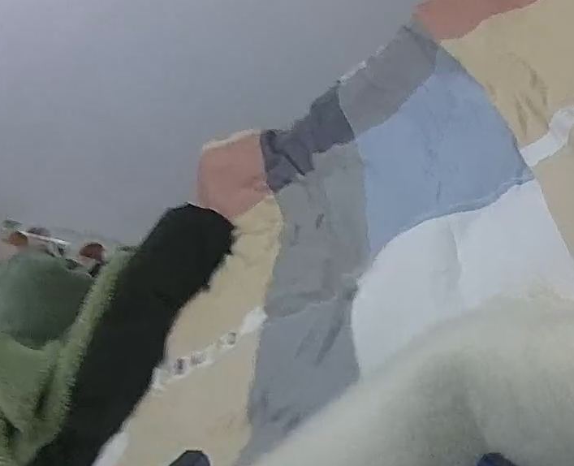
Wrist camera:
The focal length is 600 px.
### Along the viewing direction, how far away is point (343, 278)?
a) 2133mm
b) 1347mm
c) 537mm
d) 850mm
c

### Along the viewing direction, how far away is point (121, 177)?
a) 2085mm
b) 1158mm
a

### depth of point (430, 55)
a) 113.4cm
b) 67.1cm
b

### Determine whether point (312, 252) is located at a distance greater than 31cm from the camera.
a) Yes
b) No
a

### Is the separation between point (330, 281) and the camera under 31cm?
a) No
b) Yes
a

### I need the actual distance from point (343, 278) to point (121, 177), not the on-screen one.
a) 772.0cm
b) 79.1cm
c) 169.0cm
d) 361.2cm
c

